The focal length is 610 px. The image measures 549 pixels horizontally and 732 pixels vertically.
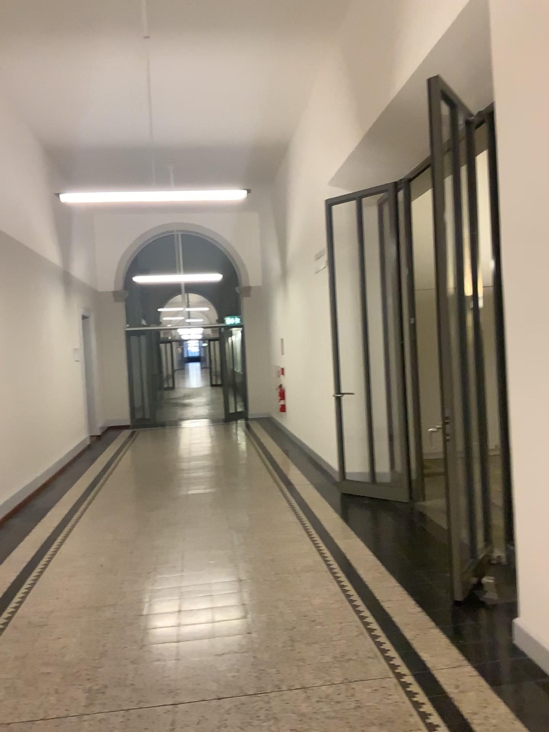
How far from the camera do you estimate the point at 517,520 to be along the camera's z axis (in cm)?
303

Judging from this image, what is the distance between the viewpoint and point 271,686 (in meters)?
2.80

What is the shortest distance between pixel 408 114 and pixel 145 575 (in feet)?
12.8

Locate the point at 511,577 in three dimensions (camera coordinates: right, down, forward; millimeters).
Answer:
(1231, 1133, 3137)

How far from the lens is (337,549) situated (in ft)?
15.0

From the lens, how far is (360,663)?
296 centimetres

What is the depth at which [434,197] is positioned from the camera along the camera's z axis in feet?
11.6

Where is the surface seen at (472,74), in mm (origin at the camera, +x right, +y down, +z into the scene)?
(1262, -1803, 3865)

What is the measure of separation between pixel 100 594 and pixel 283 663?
1.54 m

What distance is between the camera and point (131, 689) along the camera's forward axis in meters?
2.83

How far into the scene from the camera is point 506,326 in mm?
3008

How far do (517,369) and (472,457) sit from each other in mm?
1132

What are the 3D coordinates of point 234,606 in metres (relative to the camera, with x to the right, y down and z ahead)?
(-0.23, 1.50, 3.67)

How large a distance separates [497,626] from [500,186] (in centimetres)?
228

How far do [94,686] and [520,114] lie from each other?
10.9 ft

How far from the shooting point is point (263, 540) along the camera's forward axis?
4.86 meters

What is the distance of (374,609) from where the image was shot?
3.54 metres
